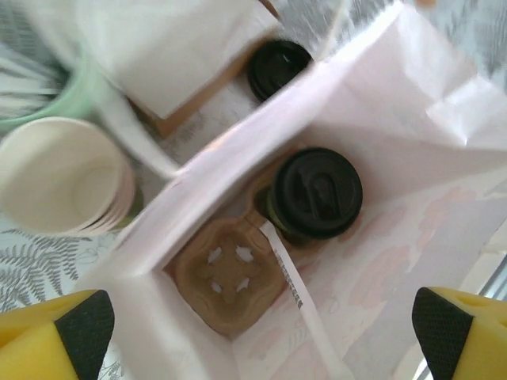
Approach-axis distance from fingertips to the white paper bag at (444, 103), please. 0.114 meters
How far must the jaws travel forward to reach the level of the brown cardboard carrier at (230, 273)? 0.220 meters
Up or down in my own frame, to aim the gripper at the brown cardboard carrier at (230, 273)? down
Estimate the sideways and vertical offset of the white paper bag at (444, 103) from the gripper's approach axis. right 0.108 meters, up 0.040 meters
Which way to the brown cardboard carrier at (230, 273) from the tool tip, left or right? left
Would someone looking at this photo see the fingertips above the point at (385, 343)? yes
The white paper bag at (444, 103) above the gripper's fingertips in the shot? yes
